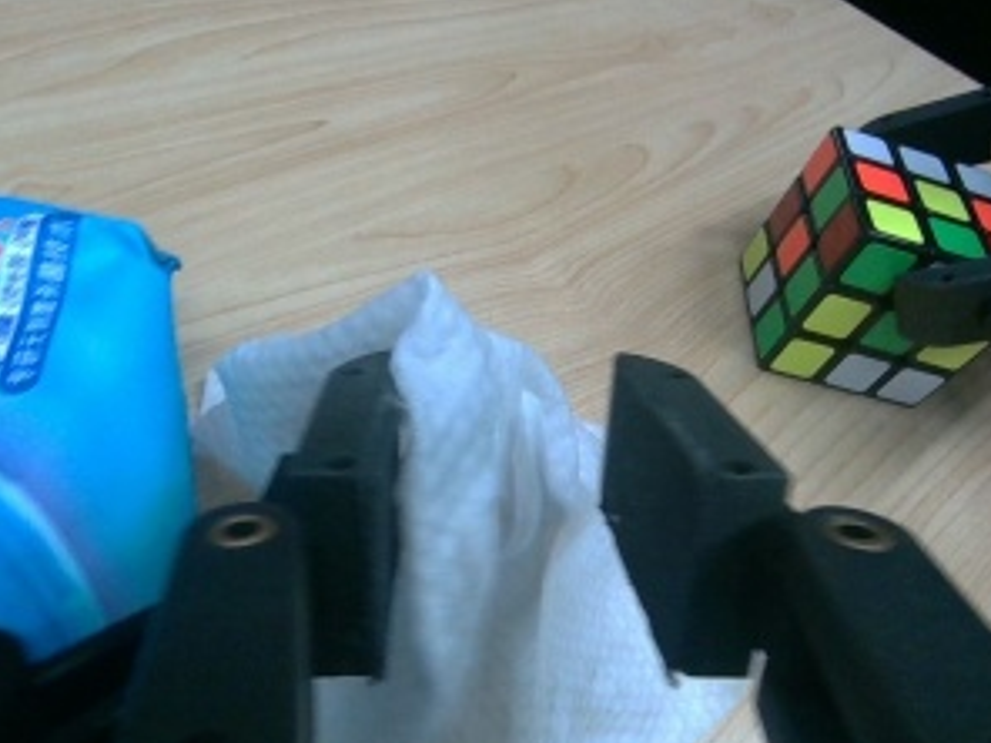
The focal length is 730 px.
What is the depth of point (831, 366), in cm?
22.6
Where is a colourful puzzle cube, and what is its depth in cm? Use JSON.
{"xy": [885, 212], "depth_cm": 19.8}
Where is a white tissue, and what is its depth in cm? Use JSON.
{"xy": [477, 724], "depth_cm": 9.2}
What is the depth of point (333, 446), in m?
0.08
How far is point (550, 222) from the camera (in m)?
0.26
